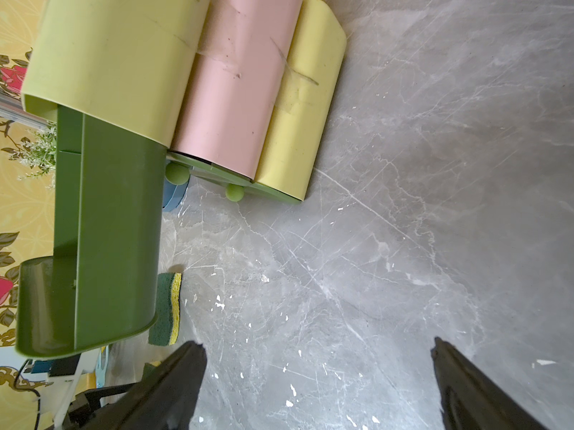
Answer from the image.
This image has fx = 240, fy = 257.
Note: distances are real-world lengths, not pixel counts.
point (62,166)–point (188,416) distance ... 12.0 in
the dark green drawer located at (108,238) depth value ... 6.4 in
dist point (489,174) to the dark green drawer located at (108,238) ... 10.7 in
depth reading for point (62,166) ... 11.3 in
